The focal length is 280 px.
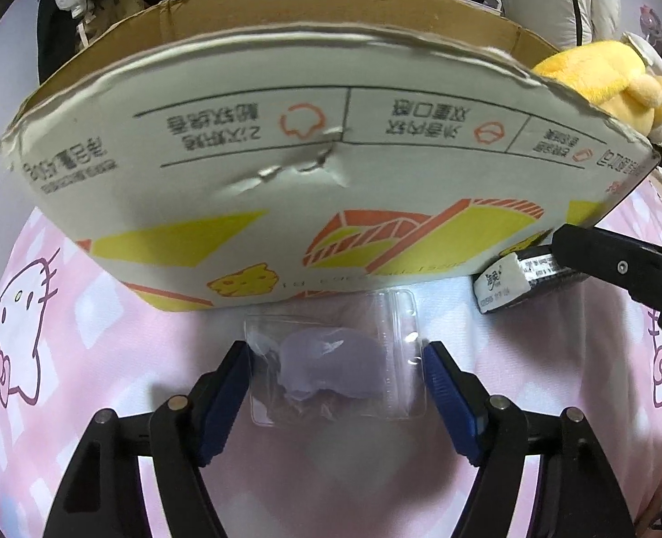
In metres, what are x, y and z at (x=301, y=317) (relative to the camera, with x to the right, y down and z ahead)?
(-0.013, 0.021, 0.121)

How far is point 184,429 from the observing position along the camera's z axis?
63 mm

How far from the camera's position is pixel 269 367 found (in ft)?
0.36

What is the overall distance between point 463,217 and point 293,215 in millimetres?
53

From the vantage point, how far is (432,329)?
0.400ft

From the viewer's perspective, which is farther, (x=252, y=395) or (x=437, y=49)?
(x=252, y=395)

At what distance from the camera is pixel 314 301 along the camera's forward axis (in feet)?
0.41

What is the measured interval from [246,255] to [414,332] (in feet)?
0.26

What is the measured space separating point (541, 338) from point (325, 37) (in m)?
0.17

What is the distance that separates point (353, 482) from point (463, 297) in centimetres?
10.1

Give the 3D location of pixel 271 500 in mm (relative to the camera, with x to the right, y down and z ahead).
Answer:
(-25, 96, 86)

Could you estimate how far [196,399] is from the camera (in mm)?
73

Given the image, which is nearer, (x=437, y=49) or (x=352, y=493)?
(x=437, y=49)

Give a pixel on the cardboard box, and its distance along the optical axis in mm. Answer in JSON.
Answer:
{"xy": [296, 157], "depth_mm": 51}

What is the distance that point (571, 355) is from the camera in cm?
11.7

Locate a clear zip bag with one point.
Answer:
(342, 363)

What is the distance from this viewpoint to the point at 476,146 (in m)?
0.05

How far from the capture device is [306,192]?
0.202 feet

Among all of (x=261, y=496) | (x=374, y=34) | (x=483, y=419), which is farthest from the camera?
(x=261, y=496)
